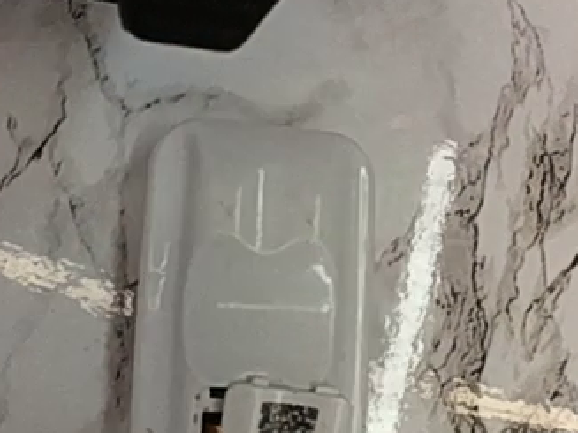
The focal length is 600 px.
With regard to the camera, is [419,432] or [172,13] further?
[419,432]

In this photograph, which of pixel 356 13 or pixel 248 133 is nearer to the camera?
pixel 248 133

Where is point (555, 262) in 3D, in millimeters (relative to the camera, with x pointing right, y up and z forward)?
(73, -13, 151)

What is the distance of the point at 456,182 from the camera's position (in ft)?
0.491

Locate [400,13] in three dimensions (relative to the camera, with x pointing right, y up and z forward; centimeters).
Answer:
(3.1, 5.6, 15.6)

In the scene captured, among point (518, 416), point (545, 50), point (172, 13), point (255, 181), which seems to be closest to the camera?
point (172, 13)

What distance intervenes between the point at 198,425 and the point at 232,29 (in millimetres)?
73

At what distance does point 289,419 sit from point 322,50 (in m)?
0.091

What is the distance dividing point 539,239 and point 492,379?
1.56 inches

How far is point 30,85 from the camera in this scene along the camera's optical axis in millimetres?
133

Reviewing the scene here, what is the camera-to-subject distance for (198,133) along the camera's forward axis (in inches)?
4.78

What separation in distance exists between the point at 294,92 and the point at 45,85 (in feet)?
0.201

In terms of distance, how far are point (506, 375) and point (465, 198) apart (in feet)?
0.154

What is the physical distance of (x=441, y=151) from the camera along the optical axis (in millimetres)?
150

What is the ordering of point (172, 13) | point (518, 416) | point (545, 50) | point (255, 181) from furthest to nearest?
point (545, 50)
point (518, 416)
point (255, 181)
point (172, 13)

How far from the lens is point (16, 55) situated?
0.438 ft

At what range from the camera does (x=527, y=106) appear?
15.8 centimetres

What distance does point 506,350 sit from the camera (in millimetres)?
144

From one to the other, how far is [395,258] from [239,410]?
0.186 ft

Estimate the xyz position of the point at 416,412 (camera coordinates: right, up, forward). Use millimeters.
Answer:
(31, -47, 137)

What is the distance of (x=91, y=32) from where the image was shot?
0.138 m

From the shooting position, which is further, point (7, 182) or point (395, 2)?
point (395, 2)

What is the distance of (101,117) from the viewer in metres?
0.135
